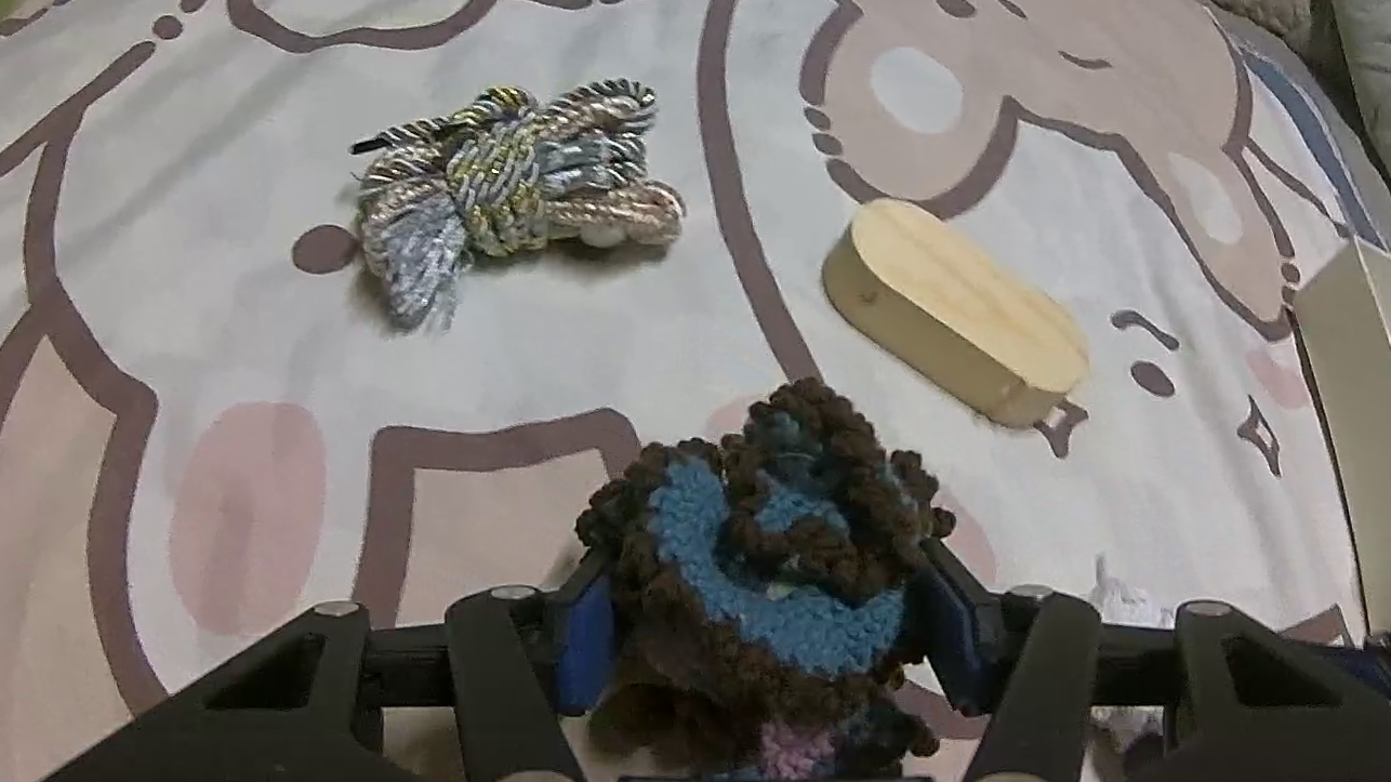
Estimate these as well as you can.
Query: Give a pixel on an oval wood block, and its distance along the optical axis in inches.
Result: (954, 315), 9.5 inches
